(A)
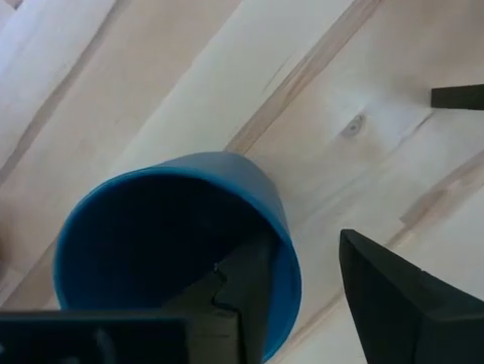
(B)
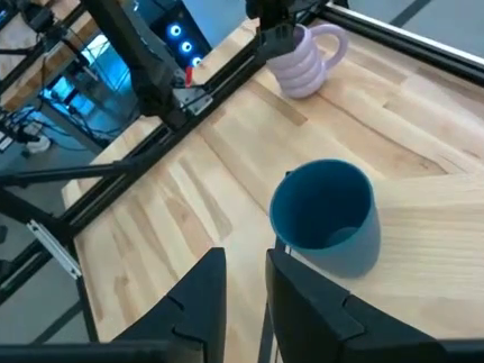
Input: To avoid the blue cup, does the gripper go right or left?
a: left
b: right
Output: a: left
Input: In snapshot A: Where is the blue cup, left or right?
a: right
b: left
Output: b: left
